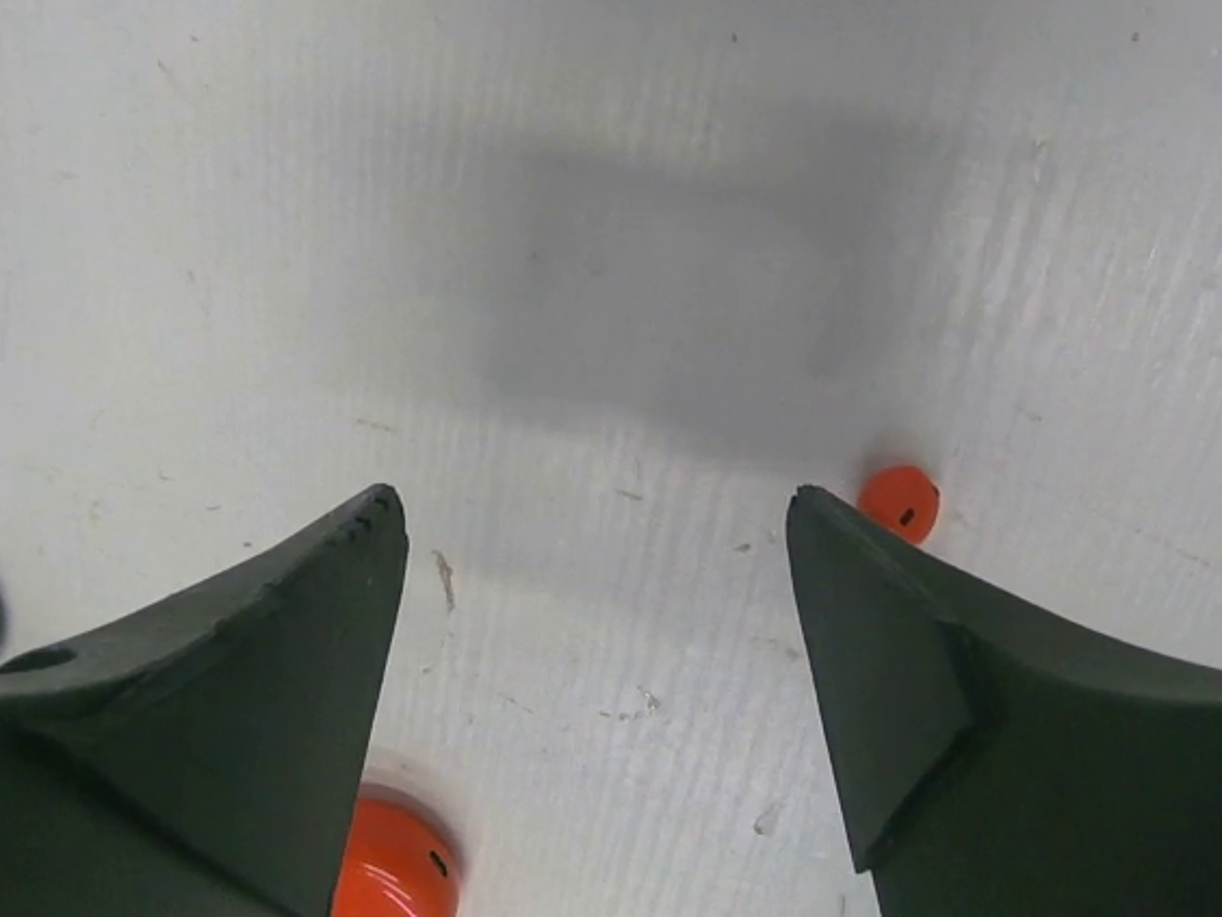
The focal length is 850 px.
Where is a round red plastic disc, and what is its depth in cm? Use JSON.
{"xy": [898, 499], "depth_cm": 16.8}
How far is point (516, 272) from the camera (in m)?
0.171
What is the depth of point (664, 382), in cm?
17.3
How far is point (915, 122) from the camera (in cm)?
14.8
